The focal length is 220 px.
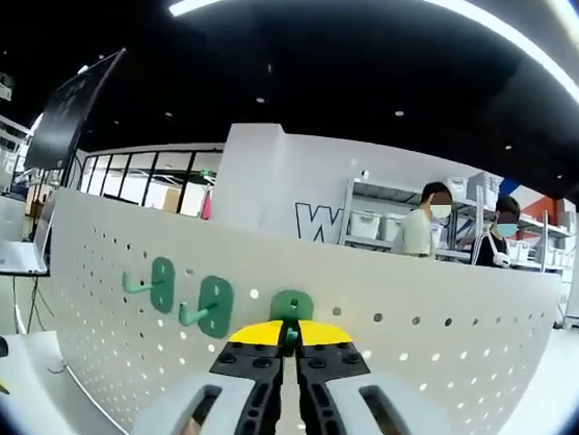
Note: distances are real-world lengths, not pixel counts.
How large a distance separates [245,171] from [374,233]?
170.8 cm

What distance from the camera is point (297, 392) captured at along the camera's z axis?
0.114 meters

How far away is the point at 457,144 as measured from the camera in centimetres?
217.2

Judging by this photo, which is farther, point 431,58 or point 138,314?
point 431,58

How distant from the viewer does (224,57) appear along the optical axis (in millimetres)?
1844

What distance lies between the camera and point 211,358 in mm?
129

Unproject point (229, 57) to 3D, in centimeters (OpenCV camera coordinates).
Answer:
(-64.0, -171.4, 184.1)

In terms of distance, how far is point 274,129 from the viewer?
8.999ft

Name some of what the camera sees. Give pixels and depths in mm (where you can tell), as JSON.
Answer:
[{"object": "pegboard", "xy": [441, 326], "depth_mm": 103}, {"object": "tabletop", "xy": [30, 383]}]

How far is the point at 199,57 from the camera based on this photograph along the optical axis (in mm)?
1827

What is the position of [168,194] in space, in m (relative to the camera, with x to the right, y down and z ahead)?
(-2.245, -0.437, 3.651)

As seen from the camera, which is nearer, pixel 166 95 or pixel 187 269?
pixel 187 269

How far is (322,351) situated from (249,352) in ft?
0.101

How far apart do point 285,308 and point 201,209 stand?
2.664m

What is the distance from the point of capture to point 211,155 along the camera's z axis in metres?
3.530

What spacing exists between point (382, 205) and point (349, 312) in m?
2.541

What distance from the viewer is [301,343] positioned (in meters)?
0.087

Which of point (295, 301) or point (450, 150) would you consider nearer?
point (295, 301)
